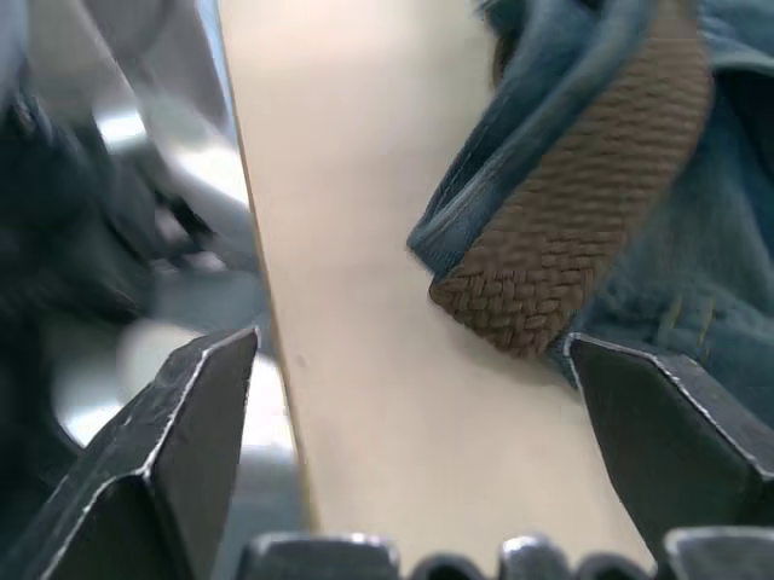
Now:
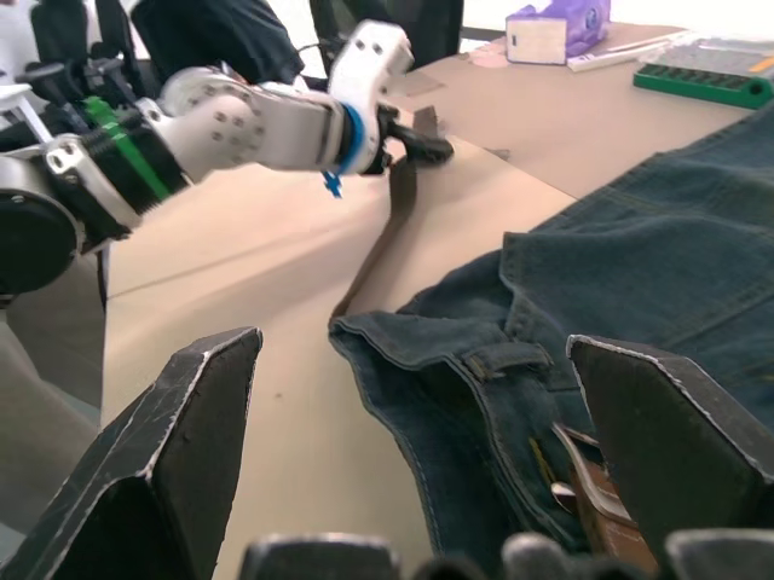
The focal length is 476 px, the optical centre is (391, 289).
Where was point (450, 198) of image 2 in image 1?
out of view
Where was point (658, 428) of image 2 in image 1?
on the gripper
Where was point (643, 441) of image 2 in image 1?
on the gripper
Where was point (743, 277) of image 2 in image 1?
out of view
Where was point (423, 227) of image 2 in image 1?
out of view
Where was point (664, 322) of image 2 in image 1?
out of view
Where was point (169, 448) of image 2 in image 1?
on the gripper
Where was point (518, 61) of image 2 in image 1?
out of view
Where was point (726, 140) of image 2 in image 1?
out of view
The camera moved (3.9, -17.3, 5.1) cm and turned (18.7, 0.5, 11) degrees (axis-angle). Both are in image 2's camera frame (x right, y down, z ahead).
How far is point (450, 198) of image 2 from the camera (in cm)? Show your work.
In image 1: out of view, so can't triangulate
Estimated depth: about 42.5 cm
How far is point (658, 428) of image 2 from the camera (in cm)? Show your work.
In image 1: it moves with the camera, so can't triangulate
Estimated depth: about 7.5 cm
